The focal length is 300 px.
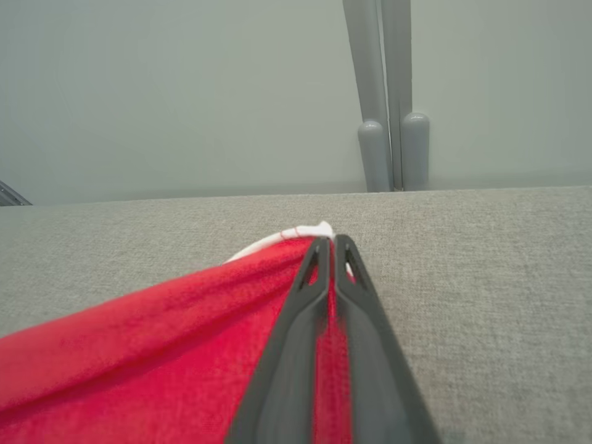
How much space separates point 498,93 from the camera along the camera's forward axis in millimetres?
361

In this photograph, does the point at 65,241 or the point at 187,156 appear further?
the point at 187,156

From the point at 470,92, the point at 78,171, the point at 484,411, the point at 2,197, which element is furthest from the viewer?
the point at 2,197

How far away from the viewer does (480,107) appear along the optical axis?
382 mm

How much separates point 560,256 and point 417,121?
329mm

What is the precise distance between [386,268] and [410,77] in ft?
1.062

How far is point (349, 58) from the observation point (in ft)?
1.233

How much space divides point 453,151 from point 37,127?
776 mm

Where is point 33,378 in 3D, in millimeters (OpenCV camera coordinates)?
(-119, 71, 141)

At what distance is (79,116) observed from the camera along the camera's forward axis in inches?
22.37

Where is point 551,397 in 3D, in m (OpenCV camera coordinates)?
(0.091, 0.063, 0.098)

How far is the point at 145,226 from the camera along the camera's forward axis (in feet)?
0.782

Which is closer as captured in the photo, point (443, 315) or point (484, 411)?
point (484, 411)

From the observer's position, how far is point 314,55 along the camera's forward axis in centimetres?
38.4

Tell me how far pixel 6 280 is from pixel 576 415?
338 millimetres

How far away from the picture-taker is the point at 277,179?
572 millimetres

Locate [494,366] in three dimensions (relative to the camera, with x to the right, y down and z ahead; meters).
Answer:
(0.077, 0.056, 0.110)

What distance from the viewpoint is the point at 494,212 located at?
6.54 inches

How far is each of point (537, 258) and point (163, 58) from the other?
50.0 cm

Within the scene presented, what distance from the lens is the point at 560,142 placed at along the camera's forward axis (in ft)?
1.261

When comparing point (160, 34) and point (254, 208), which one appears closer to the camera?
point (254, 208)

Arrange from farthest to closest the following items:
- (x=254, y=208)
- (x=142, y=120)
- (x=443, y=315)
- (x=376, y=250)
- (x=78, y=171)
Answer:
(x=78, y=171)
(x=142, y=120)
(x=254, y=208)
(x=376, y=250)
(x=443, y=315)

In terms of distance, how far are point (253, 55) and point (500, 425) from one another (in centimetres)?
44.2
